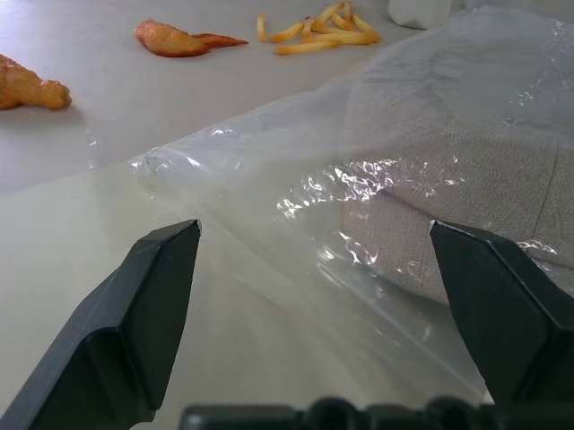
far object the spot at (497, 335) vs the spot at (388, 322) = spot at (388, 322)
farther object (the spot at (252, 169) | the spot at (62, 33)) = spot at (62, 33)
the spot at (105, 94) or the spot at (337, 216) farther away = spot at (105, 94)
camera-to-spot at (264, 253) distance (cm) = 13.3
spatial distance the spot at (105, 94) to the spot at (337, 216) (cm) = 17.2
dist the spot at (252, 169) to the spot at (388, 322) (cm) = 8.6
